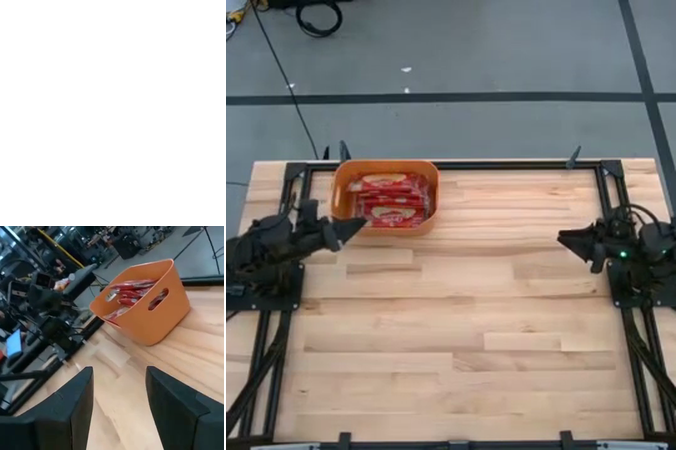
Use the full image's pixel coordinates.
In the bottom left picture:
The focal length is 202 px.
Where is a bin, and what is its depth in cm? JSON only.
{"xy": [154, 310], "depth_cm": 42.2}
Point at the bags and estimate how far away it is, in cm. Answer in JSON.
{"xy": [129, 290], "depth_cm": 50.8}
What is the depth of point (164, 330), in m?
0.45
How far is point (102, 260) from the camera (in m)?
5.20
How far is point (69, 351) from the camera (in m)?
0.76
